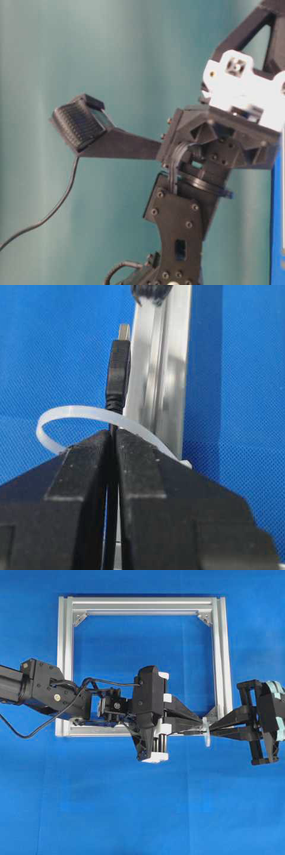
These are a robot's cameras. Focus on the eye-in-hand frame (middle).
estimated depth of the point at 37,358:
10.3 in
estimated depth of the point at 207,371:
10.4 in
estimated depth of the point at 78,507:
3.1 in
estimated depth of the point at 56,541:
2.7 in
